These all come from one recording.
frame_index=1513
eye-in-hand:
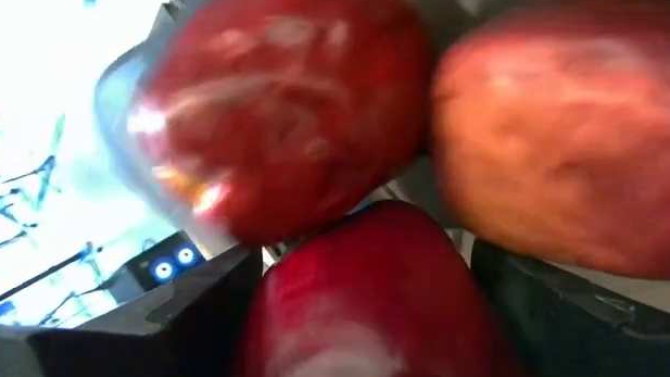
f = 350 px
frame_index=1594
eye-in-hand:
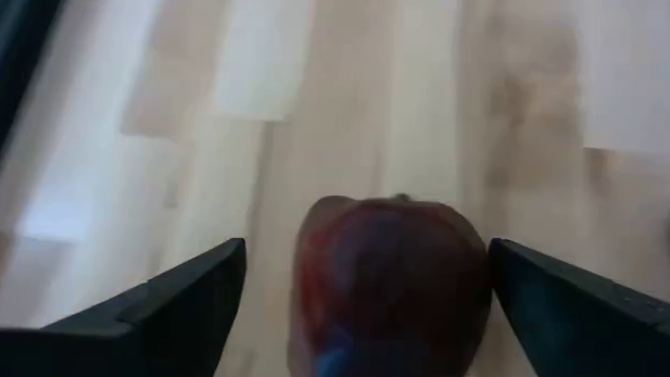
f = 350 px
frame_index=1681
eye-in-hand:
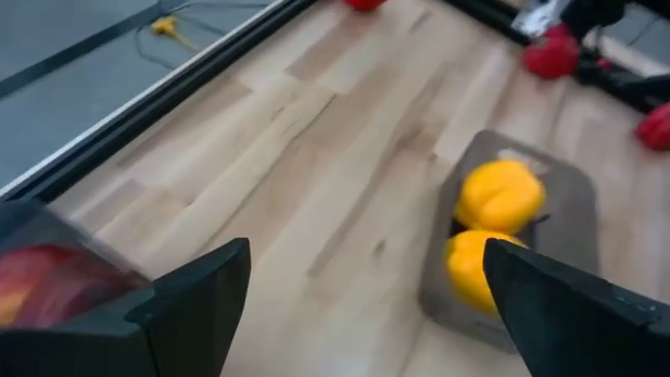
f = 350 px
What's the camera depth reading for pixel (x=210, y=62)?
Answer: 42.9 centimetres
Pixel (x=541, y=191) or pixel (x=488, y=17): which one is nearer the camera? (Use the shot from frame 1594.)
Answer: pixel (x=541, y=191)
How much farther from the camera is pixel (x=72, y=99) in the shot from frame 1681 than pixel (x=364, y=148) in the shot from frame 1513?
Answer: 124.4 centimetres
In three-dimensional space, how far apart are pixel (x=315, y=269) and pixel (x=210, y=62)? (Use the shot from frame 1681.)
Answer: 28.2 centimetres
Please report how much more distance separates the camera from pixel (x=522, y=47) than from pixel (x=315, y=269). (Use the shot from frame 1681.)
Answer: 26.6 centimetres
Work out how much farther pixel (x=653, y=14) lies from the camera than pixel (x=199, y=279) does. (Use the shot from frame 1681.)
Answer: 72.3 centimetres
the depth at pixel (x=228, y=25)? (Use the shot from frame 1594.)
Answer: 18.6 centimetres
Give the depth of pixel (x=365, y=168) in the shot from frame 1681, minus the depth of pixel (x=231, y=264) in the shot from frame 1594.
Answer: 31.9 centimetres
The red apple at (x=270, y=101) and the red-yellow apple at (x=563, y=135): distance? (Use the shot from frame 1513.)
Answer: 6.0 centimetres
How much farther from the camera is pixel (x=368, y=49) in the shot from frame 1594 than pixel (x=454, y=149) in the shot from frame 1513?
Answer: 9.2 centimetres
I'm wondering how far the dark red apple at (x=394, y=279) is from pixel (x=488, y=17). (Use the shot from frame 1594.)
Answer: 15.3 centimetres
